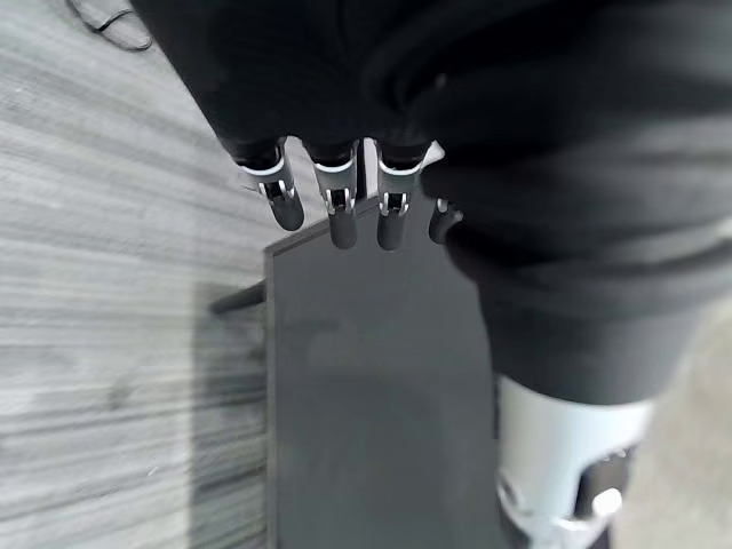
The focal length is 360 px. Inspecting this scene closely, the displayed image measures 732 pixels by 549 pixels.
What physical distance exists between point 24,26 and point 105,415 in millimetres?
575

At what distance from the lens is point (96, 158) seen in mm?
550

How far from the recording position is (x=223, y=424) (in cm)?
64.0

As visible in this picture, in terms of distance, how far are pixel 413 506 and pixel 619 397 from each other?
0.295 m

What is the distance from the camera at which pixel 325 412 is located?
1.293 feet

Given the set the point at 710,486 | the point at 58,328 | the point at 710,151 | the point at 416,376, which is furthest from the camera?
the point at 58,328

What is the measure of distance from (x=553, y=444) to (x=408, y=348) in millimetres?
255

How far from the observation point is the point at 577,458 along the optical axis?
0.251 ft

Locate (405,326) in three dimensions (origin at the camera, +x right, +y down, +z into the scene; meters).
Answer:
(0.031, 0.030, 0.337)

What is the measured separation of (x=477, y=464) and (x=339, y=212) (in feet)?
0.752

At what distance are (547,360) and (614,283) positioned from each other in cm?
2.0

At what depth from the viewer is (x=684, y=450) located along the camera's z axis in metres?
0.212

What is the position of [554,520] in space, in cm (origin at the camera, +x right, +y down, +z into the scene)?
(4.4, 5.4, 8.6)

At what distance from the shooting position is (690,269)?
0.051 meters

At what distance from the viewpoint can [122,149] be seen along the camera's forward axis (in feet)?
1.901

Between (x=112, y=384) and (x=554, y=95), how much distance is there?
2.124 ft

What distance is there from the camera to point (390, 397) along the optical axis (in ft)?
1.112

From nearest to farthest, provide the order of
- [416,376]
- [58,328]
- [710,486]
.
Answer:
[710,486] < [416,376] < [58,328]

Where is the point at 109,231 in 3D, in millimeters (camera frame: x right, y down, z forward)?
(-402, -98, 548)

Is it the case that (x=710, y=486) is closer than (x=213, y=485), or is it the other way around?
(x=710, y=486)

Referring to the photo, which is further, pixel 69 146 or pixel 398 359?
pixel 69 146

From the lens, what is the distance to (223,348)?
65.7cm

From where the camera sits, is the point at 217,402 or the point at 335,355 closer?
the point at 335,355
